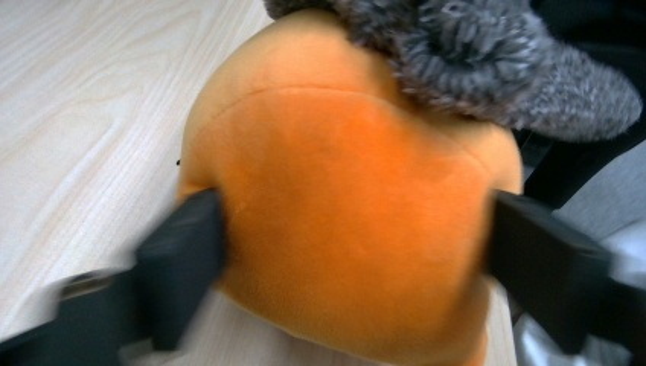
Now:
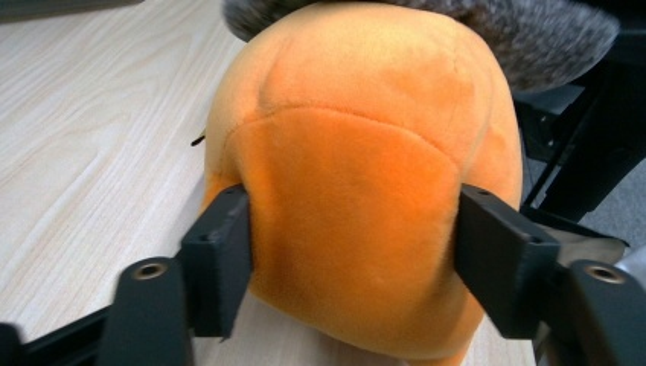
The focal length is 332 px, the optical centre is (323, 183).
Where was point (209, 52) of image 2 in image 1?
[219, 31]
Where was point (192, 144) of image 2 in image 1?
hidden
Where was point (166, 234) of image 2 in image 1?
hidden
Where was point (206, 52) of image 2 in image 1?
[216, 30]
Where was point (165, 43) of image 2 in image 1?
[174, 17]
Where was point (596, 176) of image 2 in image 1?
[566, 176]
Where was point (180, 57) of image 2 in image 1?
[190, 33]
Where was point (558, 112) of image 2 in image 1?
hidden
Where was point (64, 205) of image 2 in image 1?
[83, 171]
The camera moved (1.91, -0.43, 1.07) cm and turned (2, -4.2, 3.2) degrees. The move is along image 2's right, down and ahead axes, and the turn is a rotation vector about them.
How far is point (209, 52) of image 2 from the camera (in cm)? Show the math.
Same point in image 1: (219, 31)
Lens distortion: small
Corrected for the turn = (219, 31) rotated by (-2, 4.2, -3.2) degrees = (239, 53)
Disparity in x = 239 - 209 = 30 px
Pixels from centre = 239 - 323 = -84 px
Depth = (focal length · move right - pixels from centre · move ahead) / disparity = (332 · 1.91 - (-84) · 1.07) / 30 = (634.12 - (-89.88)) / 30 = 724 / 30 = 24.1 cm
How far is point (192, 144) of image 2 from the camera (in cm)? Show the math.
Same point in image 1: hidden, so can't triangulate
Estimated depth ≈ 19.0 cm
